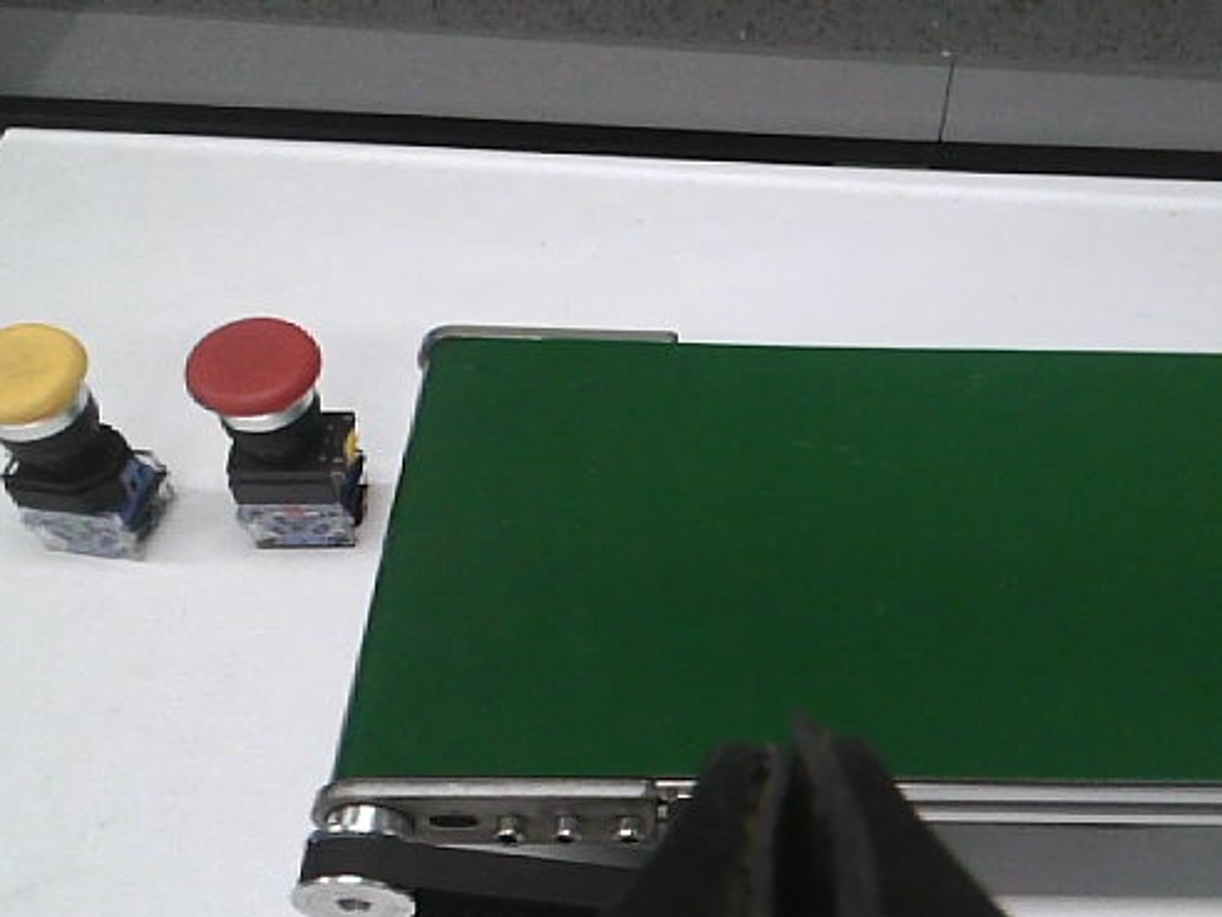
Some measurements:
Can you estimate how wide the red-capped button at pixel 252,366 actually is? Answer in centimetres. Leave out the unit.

3.7

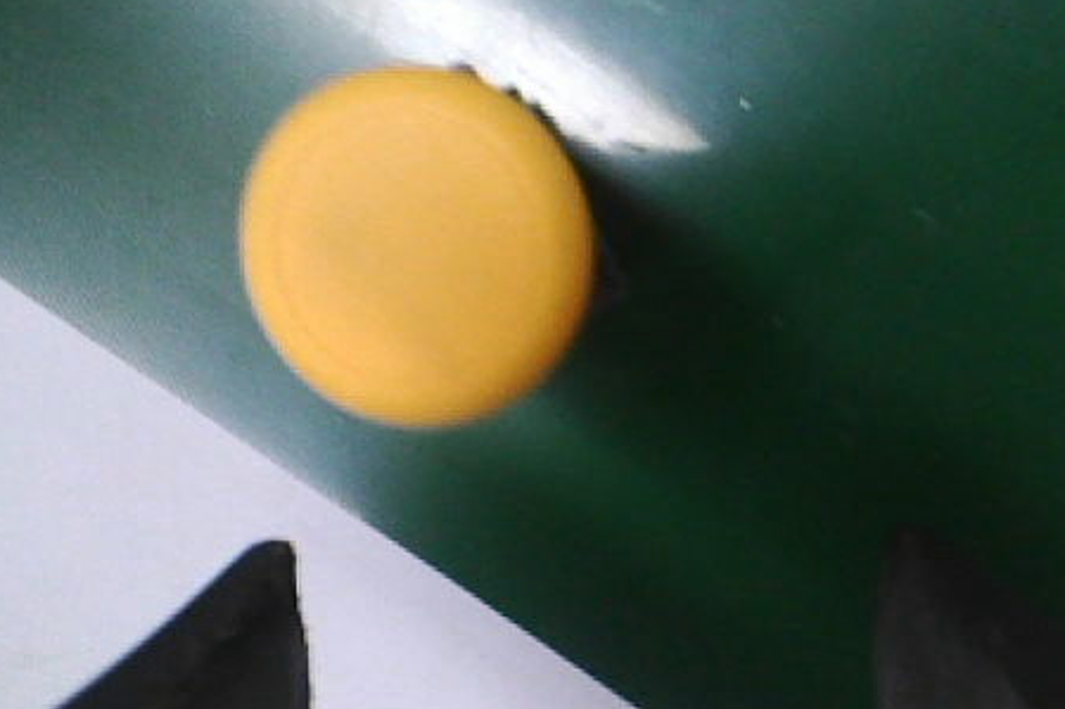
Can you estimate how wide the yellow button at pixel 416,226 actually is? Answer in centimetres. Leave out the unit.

3.8

